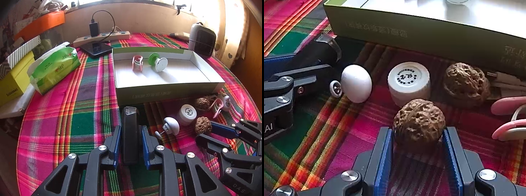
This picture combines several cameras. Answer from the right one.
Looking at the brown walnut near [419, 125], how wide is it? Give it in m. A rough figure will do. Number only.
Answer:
0.03
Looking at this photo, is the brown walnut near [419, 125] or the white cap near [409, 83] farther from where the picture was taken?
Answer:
white cap
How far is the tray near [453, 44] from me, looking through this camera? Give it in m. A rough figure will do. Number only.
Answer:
0.15
